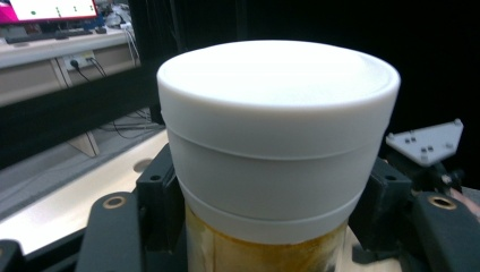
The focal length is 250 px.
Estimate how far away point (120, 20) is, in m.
1.718
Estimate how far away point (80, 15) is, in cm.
161.4
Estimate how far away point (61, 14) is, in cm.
154.2
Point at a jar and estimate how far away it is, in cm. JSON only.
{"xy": [277, 153], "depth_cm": 5.1}
